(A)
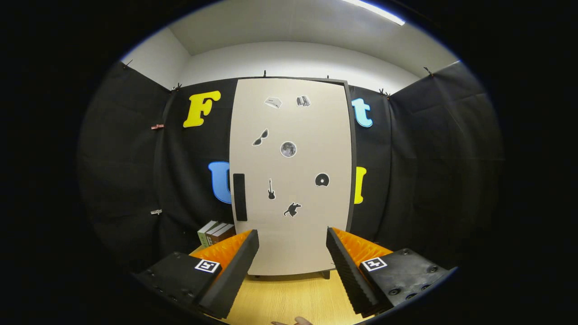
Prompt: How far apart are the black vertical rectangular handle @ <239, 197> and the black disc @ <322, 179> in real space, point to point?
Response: 218mm.

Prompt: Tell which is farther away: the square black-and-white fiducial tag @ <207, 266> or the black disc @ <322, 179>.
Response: The black disc.

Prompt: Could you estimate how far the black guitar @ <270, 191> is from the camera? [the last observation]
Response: 363mm.

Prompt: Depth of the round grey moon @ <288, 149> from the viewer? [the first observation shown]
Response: 367mm.

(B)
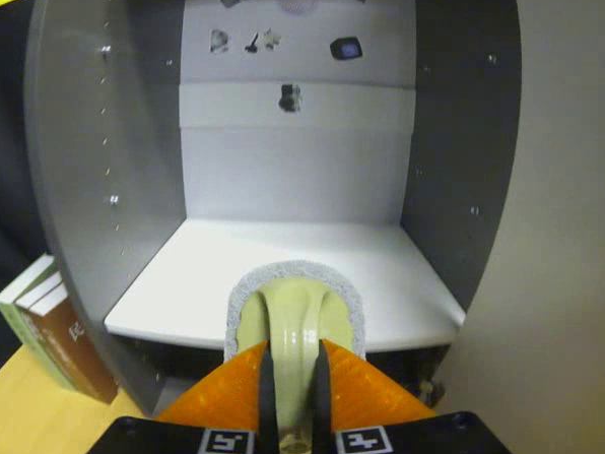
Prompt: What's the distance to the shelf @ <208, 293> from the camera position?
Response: 335mm.

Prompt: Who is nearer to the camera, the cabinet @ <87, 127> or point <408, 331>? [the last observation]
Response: The cabinet @ <87, 127>.

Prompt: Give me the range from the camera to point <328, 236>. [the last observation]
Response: 472mm.

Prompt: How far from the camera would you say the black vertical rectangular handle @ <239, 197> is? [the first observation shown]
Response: 351mm.

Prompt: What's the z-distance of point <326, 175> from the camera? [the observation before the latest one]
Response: 379mm.

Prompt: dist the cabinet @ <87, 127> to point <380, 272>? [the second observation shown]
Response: 354mm.

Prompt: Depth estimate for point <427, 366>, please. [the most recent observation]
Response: 333mm.

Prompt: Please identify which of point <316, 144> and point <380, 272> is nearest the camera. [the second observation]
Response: Point <380, 272>.

